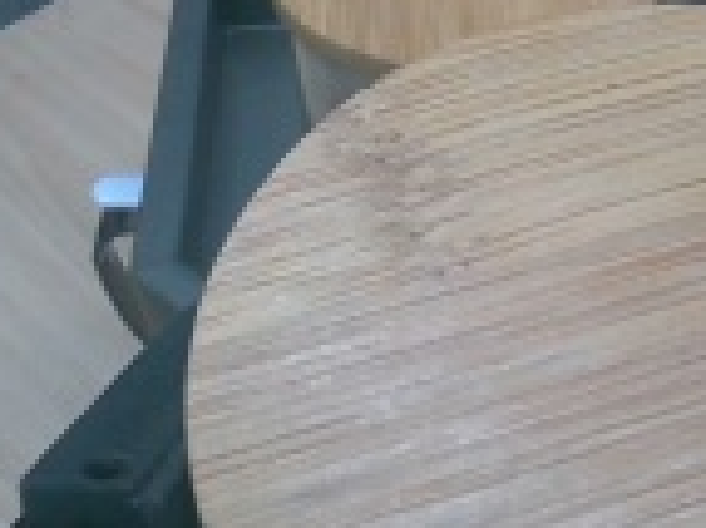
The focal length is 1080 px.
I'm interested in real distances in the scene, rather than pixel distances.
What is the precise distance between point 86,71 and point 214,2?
0.233 meters

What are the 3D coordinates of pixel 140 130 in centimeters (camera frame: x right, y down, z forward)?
(-8.5, -5.5, 47.3)

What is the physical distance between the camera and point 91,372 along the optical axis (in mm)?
387

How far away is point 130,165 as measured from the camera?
18.02 inches

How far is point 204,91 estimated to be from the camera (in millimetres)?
258

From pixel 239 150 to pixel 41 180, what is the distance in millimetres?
217

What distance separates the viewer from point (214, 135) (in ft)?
0.863

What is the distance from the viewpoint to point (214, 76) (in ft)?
0.897

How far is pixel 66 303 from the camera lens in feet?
1.346

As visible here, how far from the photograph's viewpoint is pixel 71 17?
1.763 ft

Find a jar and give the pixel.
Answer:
(703, 421)

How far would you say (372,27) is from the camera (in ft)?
0.531

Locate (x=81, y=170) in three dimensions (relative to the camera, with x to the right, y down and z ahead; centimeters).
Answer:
(-10.5, -3.7, 45.9)
